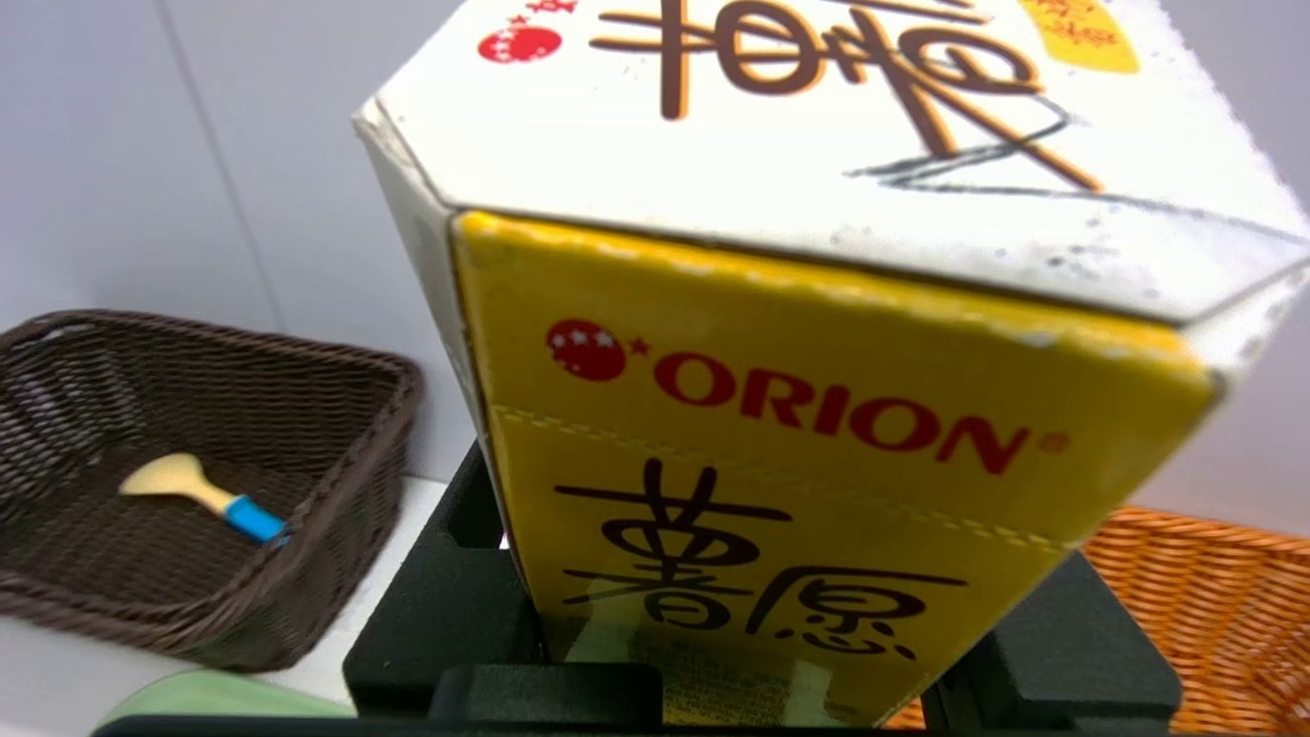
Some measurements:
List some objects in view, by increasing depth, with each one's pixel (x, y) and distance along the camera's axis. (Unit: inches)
orange wicker basket: [1227, 605]; 13.2 in
green plastic object: [195, 692]; 13.5 in
dark brown wicker basket: [316, 434]; 17.5 in

